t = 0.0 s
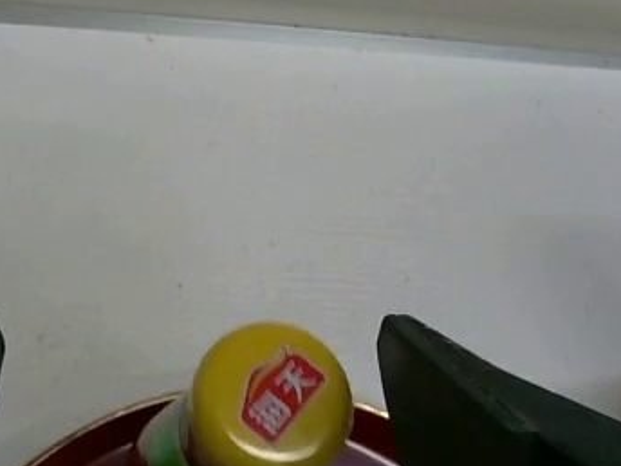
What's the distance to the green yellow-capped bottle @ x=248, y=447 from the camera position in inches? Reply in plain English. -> It's about 5.2 inches away.
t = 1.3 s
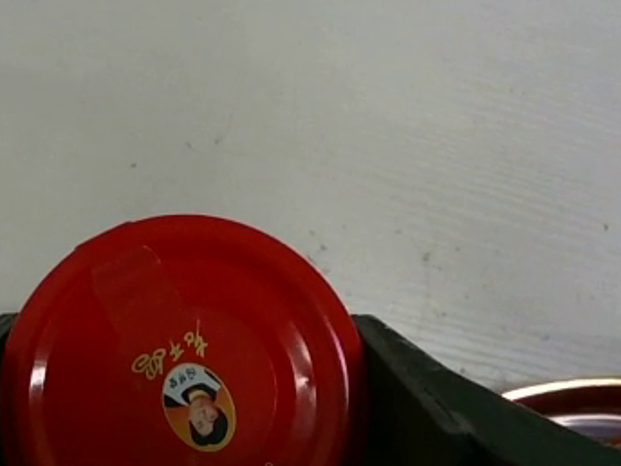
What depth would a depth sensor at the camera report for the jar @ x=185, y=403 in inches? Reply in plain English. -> Its depth is about 4.6 inches.
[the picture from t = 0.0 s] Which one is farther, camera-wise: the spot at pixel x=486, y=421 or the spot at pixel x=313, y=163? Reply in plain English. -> That's the spot at pixel x=313, y=163.
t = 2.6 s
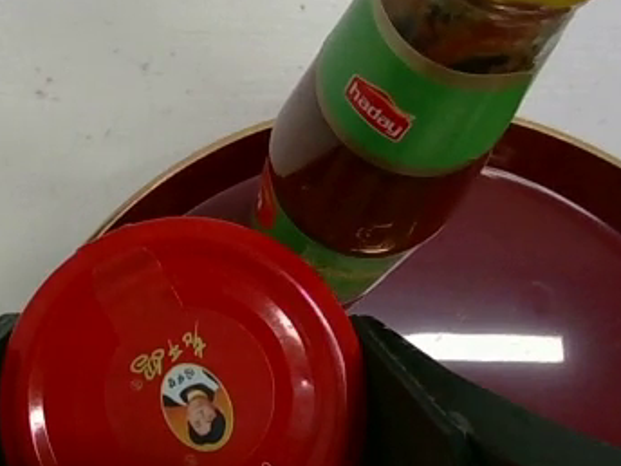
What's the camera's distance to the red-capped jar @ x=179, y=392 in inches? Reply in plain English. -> Close to 4.3 inches.
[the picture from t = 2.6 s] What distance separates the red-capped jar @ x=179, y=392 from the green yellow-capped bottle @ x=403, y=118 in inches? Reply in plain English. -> About 2.6 inches, straight-line.
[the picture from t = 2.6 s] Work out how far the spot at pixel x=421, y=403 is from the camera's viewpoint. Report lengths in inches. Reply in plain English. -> The spot at pixel x=421, y=403 sits about 3.7 inches away.
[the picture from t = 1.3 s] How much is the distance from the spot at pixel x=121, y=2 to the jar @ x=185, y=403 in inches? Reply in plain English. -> About 8.4 inches, straight-line.
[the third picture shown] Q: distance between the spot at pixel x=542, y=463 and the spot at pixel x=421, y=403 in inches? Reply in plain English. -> It's about 0.9 inches.
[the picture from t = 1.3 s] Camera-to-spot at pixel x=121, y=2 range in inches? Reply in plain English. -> Roughly 11.1 inches.
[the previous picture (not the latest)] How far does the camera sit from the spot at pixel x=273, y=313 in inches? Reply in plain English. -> Maybe 4.9 inches.
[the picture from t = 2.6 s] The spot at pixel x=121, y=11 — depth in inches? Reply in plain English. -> The camera is 11.6 inches from the spot at pixel x=121, y=11.
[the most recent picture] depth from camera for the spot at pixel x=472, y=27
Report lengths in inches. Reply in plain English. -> I'd say 4.4 inches.
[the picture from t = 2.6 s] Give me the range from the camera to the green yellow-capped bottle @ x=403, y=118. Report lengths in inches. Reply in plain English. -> It's 5.3 inches away.
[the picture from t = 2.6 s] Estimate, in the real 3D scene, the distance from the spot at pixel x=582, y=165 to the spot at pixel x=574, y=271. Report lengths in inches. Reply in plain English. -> That's roughly 1.6 inches.
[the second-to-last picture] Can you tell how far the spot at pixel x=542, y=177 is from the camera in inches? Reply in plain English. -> Roughly 11.6 inches.
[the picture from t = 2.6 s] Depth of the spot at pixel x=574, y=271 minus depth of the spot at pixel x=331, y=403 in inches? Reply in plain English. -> By about 7.1 inches.
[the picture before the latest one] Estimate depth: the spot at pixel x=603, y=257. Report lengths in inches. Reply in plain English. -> It's about 11.4 inches away.
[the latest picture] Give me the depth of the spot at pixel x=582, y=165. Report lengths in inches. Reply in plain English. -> I'd estimate 11.4 inches.
